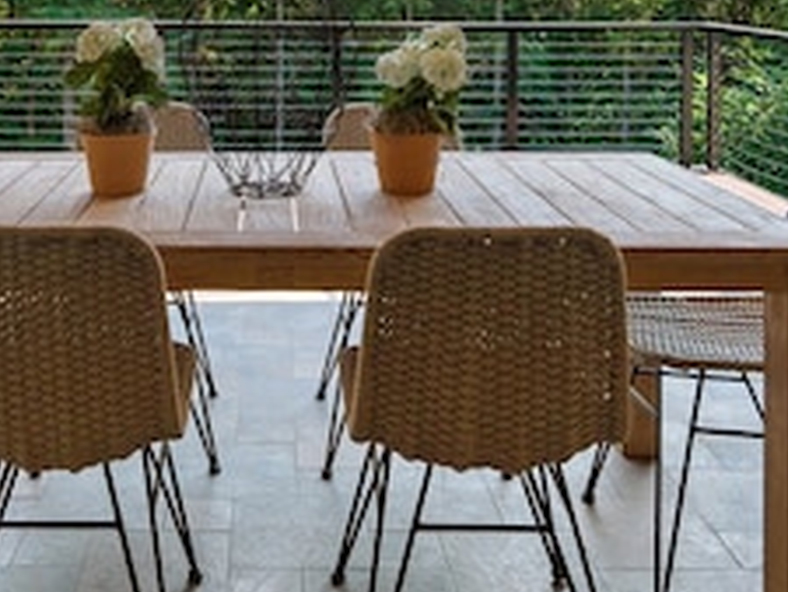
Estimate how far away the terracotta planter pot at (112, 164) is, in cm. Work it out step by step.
Opposite edges: (80, 148), (154, 148)
True size ≈ 13.6 cm
Apparent size = 154 - 80 = 74 px
Focal length ≈ 1630 px
Distance from the camera = focal length · true size / apparent size = 1630 · 13.6 / 74 = 299.6 cm
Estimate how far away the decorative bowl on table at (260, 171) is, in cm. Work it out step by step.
Opposite edges: (211, 154), (322, 157)
True size ≈ 21.4 cm
Apparent size = √((322 - 211)² + (157 - 154)²) = 111 px
Distance from the camera = focal length · true size / apparent size = 1630 · 21.4 / 111 = 314.3 cm
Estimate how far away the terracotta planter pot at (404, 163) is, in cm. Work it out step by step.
Opposite edges: (371, 152), (443, 152)
True size ≈ 13.4 cm
Apparent size = 443 - 371 = 72 px
Distance from the camera = focal length · true size / apparent size = 1630 · 13.4 / 72 = 303.4 cm
